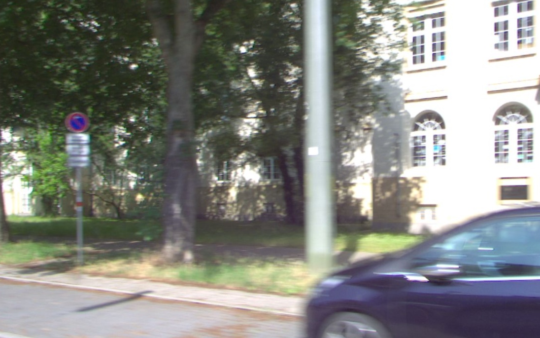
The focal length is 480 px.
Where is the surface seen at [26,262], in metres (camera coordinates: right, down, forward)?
(-5.76, 2.16, 12.08)

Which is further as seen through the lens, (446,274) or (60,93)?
(60,93)

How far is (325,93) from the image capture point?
8589 millimetres

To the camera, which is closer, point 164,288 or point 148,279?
point 164,288

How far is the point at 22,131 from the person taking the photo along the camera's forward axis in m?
22.0

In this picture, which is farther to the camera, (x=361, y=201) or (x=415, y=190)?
(x=361, y=201)

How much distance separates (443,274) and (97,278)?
7.83 m

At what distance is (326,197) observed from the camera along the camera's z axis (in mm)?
8424

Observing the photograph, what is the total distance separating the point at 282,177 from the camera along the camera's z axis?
1234 inches

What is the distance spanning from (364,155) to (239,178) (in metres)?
9.31

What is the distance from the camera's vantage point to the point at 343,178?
28559mm

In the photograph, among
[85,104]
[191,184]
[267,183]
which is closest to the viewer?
[191,184]

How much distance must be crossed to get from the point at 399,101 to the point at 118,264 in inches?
537

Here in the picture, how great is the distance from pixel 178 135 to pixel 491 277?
24.7 ft

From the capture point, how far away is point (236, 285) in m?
8.10

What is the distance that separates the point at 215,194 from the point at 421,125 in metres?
18.0

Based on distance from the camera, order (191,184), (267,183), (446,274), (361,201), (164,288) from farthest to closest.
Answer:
(267,183), (361,201), (191,184), (164,288), (446,274)

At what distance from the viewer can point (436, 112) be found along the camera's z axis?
1937 centimetres

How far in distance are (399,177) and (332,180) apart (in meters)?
11.9

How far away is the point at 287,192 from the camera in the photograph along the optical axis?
25721mm

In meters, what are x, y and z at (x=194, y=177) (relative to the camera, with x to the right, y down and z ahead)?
(-1.60, 0.20, 10.66)

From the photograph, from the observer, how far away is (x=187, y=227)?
10.5 meters

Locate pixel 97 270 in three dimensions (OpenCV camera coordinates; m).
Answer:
(-3.52, 2.02, 10.27)
